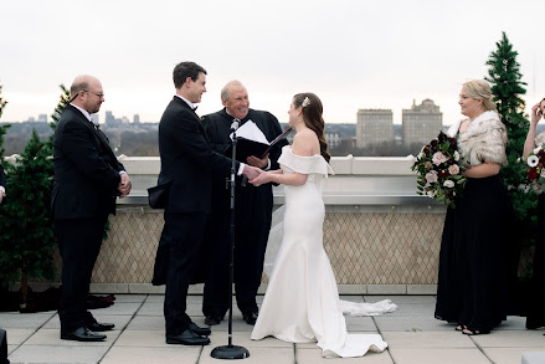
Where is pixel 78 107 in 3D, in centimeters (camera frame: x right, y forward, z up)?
(-146, 648, 56)

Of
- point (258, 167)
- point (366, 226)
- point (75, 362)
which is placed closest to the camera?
point (75, 362)

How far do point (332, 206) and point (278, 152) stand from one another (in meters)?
1.18

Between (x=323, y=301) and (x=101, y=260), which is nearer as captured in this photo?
(x=323, y=301)

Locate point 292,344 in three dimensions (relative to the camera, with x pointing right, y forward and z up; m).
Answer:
(0.15, 6.54, -1.23)

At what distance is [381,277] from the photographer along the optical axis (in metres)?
8.55

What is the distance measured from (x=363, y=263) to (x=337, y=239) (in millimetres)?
359

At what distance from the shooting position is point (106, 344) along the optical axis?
256 inches

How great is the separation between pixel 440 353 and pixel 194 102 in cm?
260

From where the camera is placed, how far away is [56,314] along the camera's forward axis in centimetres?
759

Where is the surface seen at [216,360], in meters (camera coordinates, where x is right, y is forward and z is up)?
(-0.39, 6.03, -1.24)

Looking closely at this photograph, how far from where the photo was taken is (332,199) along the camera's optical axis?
328 inches

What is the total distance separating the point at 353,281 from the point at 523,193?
1.84m

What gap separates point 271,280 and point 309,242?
418 mm

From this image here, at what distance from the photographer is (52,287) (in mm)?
8478

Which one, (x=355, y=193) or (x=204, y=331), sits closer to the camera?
(x=204, y=331)

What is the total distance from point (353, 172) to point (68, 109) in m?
4.18

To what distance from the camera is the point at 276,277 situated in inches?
264

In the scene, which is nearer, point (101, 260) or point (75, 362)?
point (75, 362)

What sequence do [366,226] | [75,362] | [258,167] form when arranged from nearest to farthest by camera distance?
[75,362], [258,167], [366,226]

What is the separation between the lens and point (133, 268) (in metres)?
8.54

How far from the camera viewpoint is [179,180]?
650cm

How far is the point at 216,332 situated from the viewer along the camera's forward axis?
22.9 feet
